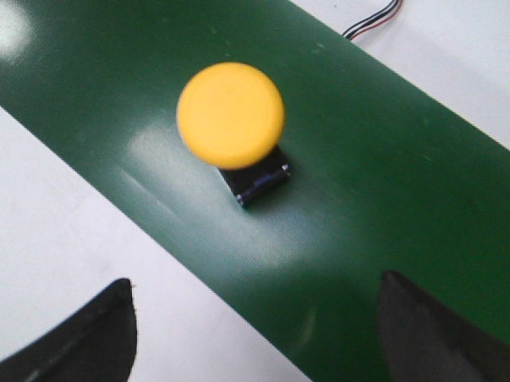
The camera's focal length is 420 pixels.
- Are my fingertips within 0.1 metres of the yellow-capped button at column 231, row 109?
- Yes
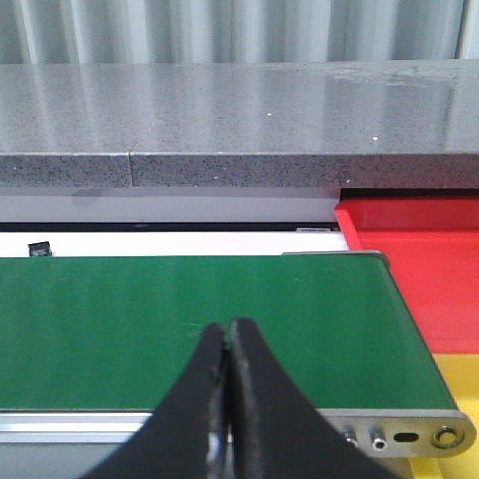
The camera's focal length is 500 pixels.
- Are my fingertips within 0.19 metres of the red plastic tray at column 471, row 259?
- No
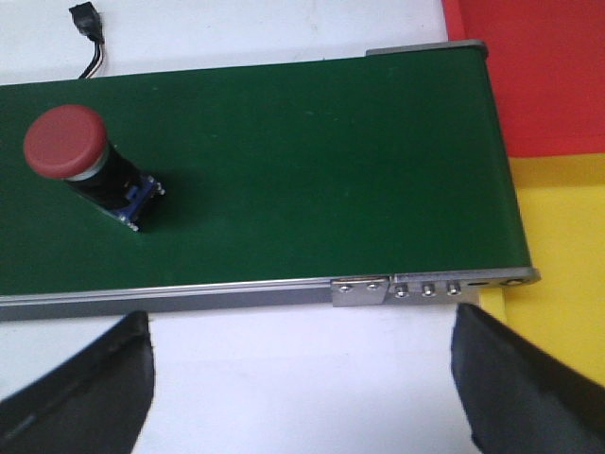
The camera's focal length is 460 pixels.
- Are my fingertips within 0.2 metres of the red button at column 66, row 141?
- Yes
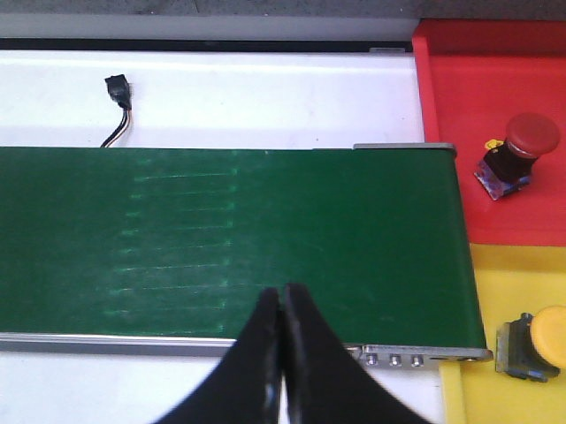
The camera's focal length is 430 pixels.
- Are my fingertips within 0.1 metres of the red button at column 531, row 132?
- No
